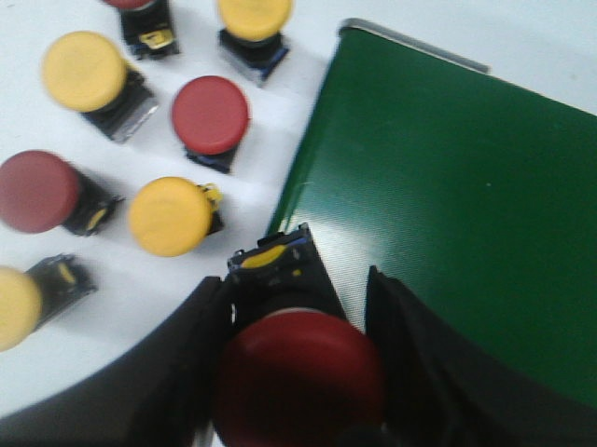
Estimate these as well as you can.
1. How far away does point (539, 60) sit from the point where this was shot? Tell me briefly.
Around 31.8 centimetres.
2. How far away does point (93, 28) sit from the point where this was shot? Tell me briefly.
Around 29.3 centimetres.
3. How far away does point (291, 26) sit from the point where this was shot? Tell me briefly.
Around 30.4 centimetres.
